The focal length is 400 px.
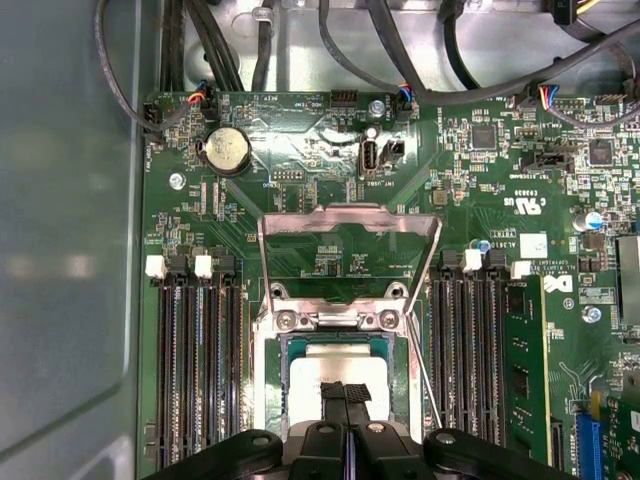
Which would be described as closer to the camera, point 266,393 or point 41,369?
point 41,369

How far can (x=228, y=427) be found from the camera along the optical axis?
6.93 inches

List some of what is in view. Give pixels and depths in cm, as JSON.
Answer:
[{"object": "cover", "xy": [351, 212], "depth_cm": 12.3}, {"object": "cpu", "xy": [313, 372], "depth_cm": 17.2}]

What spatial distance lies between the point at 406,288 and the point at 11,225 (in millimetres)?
148

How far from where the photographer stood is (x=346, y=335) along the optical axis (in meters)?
0.177

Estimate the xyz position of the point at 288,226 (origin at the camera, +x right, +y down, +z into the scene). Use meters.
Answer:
(-0.010, -0.006, 0.132)

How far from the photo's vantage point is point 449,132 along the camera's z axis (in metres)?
0.191

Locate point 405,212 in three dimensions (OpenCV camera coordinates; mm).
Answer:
(40, -15, 187)

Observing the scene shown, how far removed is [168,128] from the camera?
7.37 inches

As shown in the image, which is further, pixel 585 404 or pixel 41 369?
pixel 585 404

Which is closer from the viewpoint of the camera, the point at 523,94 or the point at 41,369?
the point at 41,369

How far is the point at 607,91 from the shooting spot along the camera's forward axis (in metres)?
0.207

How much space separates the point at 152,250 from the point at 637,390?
213 mm

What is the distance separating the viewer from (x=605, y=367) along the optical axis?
184 mm

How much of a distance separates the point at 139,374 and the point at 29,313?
7.4cm

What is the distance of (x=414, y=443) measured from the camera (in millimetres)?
104

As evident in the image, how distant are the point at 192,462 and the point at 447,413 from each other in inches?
5.00

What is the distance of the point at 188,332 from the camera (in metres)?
0.177
